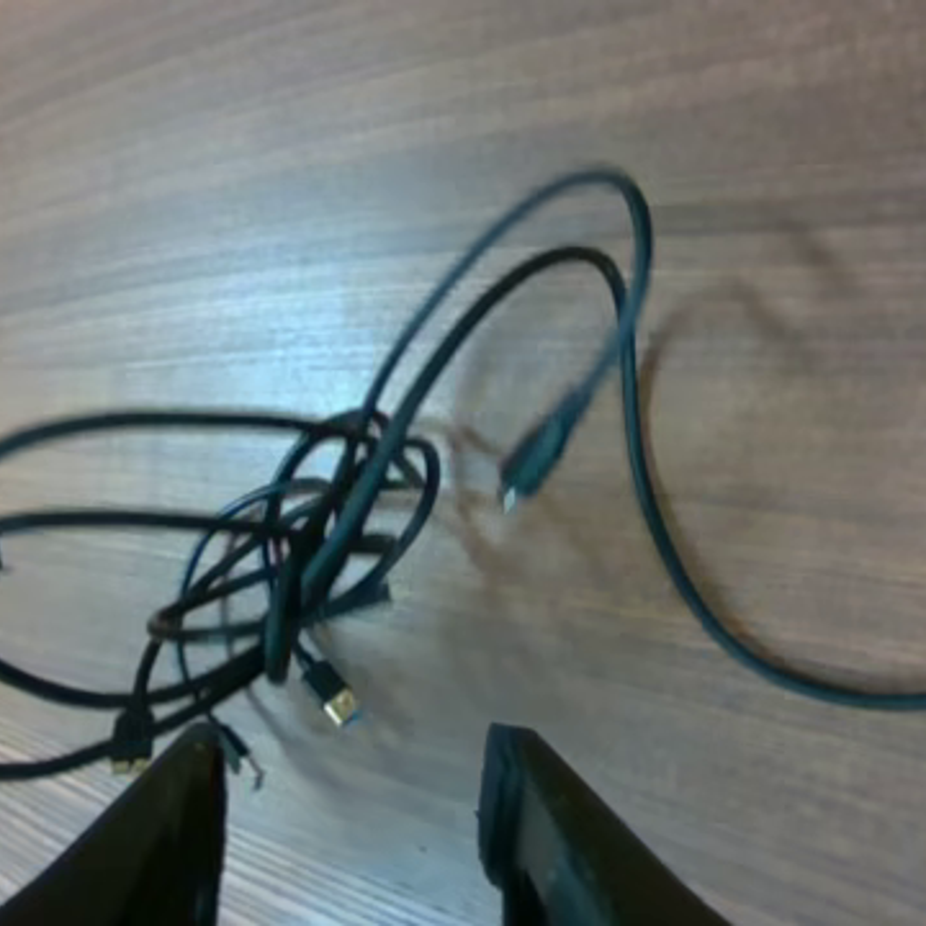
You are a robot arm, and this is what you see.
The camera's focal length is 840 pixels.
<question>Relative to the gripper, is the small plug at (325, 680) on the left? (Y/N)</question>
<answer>Y</answer>
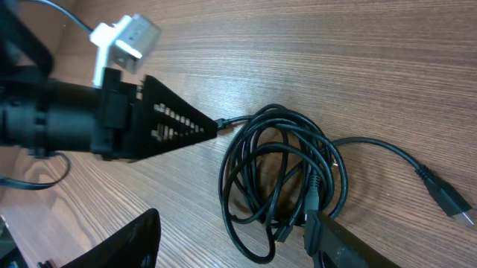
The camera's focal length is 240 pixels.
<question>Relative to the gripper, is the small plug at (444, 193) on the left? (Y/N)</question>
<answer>N</answer>
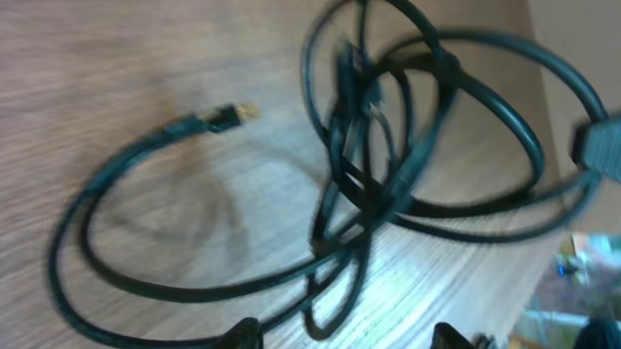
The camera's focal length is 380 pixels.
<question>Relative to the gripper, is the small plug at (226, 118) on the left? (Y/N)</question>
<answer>Y</answer>
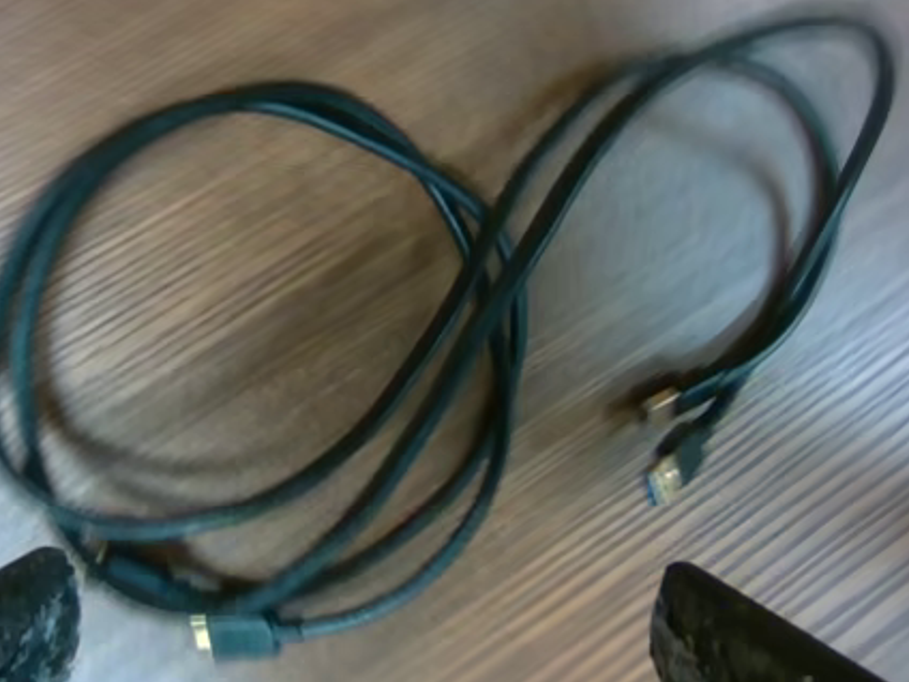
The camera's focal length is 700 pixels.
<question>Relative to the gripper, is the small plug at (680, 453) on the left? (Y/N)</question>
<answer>N</answer>
